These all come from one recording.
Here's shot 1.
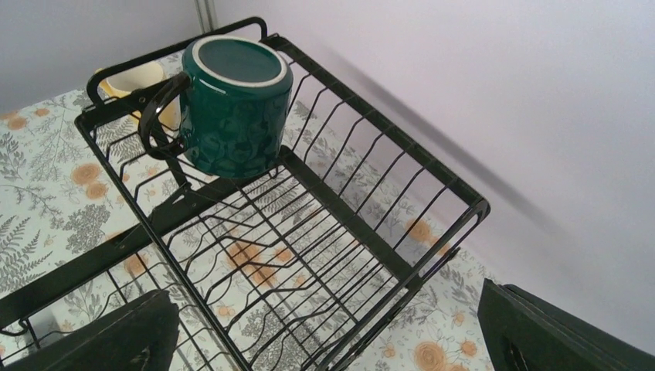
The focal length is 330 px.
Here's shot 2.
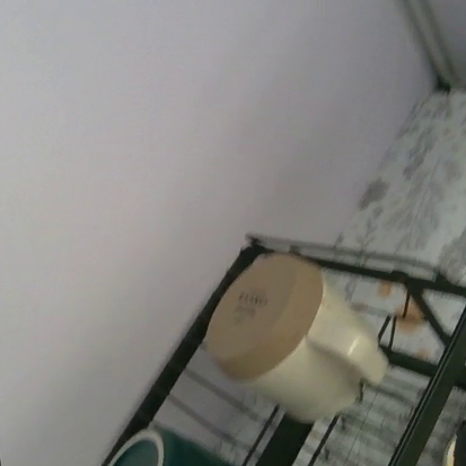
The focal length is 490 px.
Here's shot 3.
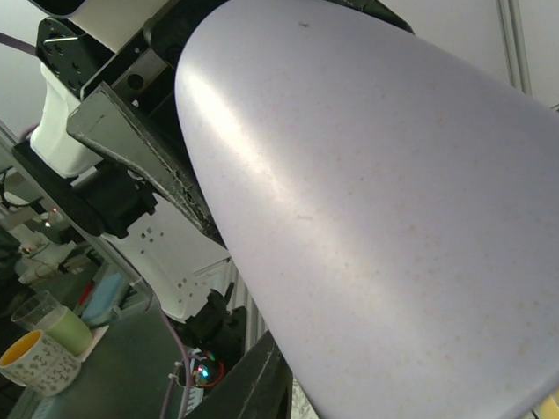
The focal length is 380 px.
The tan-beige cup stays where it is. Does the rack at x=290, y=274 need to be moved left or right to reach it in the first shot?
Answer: left
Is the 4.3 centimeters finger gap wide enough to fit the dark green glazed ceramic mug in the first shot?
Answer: no
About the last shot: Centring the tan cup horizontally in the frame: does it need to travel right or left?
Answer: right
